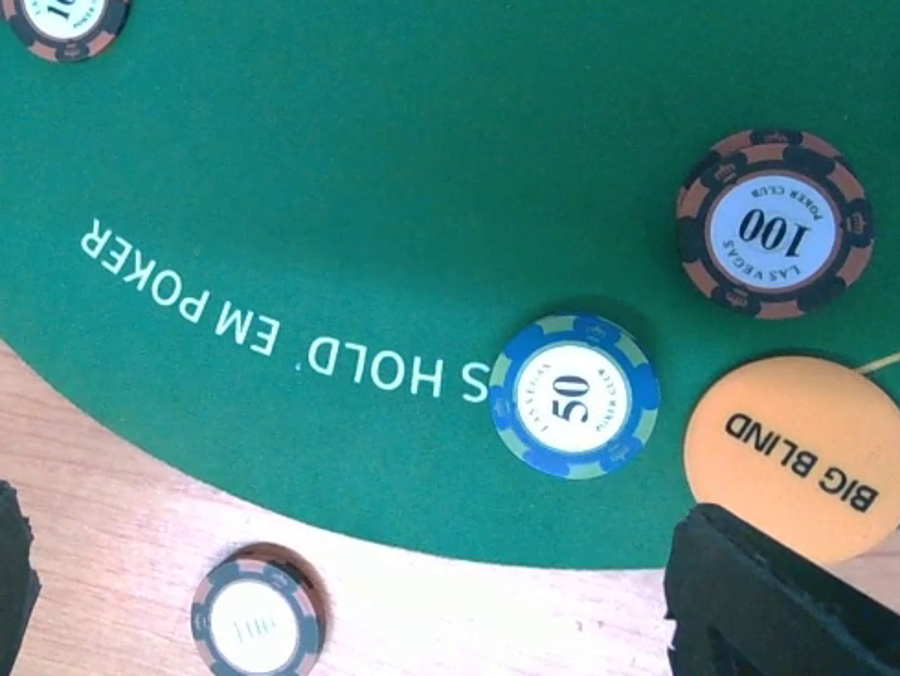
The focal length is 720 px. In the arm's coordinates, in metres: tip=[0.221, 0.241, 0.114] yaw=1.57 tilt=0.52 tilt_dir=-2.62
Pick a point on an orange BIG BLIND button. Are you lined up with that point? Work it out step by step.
Orange BIG BLIND button: at (799, 447)
Spot straight below the gripper: (462, 408)
Offset right in the picture ≈ 0.080 m
Offset up in the picture ≈ -0.004 m
Picture right, in the arm's axes = (cos(yaw), sin(yaw)) = (cos(1.57), sin(1.57)) = (0.001, 1.000)
Picture up, in the arm's axes = (-sin(yaw), cos(yaw)) = (-1.000, 0.001)
Move = offset right · picture right + offset up · picture up = 0.080 · (0.001, 1.000) + (-0.004) · (-1.000, 0.001) = (0.004, 0.080) m
Goal = tip + move = (0.221, 0.241) + (0.004, 0.080) = (0.225, 0.321) m
Distance to move = √(0.004² + 0.080²) = 0.080 m
Lined up (within 0.02 m)? 0.080 ≥ 0.02, so no
